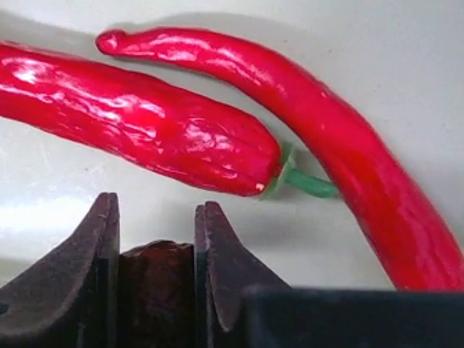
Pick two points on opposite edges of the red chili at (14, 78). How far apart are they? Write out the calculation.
True size ≈ 2.4 cm
Opposite edges: (3, 116), (25, 47)
Size in pixels = √((25 − 3)² + (116 − 47)²) = 72 px
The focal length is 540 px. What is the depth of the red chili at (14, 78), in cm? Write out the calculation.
Distance from the camera = focal length × true size / size in pixels = 540 × 2.4 / 72 = 18.0 cm
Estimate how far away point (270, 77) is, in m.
0.176
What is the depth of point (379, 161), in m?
0.173
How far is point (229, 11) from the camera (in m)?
0.185
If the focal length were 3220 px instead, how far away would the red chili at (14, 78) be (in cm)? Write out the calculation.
Distance from the camera = focal length × true size / size in pixels = 3220 × 2.4 / 72 = 107.3 cm
